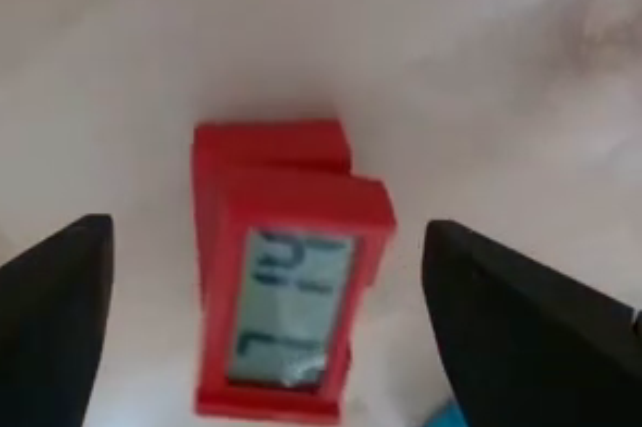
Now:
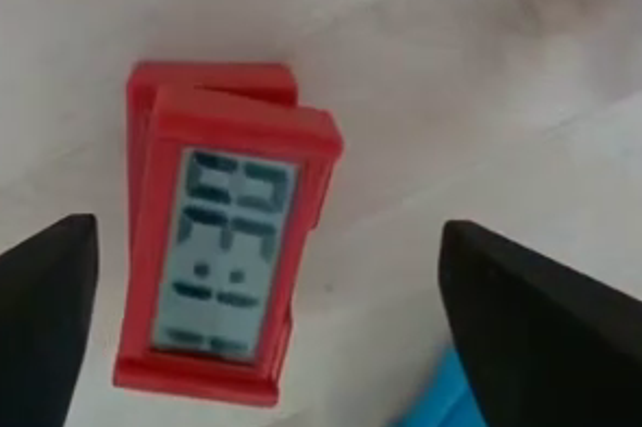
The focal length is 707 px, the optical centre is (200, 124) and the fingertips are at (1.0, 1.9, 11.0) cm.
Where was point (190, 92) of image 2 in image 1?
[252, 173]
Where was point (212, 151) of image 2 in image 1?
[275, 230]
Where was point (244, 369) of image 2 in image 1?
[309, 395]
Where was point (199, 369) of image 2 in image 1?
[269, 398]
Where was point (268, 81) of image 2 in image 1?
[323, 152]
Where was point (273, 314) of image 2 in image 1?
[334, 354]
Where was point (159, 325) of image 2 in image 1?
[233, 366]
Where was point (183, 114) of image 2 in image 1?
[248, 199]
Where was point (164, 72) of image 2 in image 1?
[224, 140]
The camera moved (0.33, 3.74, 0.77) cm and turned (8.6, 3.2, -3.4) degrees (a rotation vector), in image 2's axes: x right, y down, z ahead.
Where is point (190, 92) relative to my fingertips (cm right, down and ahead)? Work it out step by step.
Same point in image 1: (252, 173)
Lens distortion: small
With the camera's turn undone = (252, 173) rotated by (-8.6, -3.2, 3.4) degrees = (207, 283)
Parallax in y = 283 - 92 = 191 px
Pixels from centre = 283 - 124 = 159 px
Depth = (focal length × move down - pixels from centre × move ahead) / parallax = (707 × 3.74 - 159 × 0.77) / 191 = (2644.18 - 122.43) / 191 = 2521.75 / 191 = 13.2 cm
Right of the camera = (x - centre x) × depth / focal length = (190 - 200) × 13.2 / 707 = -0.2 cm
Down from the camera = (y - centre y) × depth / focal length = (92 - 124) × 13.2 / 707 = -0.6 cm
Offset = (right, down, depth) - fingertips = (-0.2, -0.6, 13.2) - (1.0, 1.9, 11.0) = (-1.2, -2.5, 2.2) cm
Between the fingers? no
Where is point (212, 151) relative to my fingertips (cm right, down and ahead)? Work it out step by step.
Same point in image 1: (275, 230)
Lens distortion: small
With the camera's turn undone = (275, 230) rotated by (-8.6, -3.2, 3.4) degrees = (227, 344)
Parallax in y = 344 - 151 = 193 px
Pixels from centre = 344 - 124 = 220 px
Depth = (focal length × move down - pixels from centre × move ahead) / parallax = (707 × 3.74 - 220 × 0.77) / 193 = (2644.18 - 169.4) / 193 = 2474.78 / 193 = 12.8 cm
Right of the camera = (x - centre x) × depth / focal length = (212 - 200) × 12.8 / 707 = 0.2 cm
Down from the camera = (y - centre y) × depth / focal length = (151 - 124) × 12.8 / 707 = 0.5 cm
Offset = (right, down, depth) - fingertips = (0.2, 0.5, 12.8) - (1.0, 1.9, 11.0) = (-0.8, -1.4, 1.8) cm
Between the fingers? no
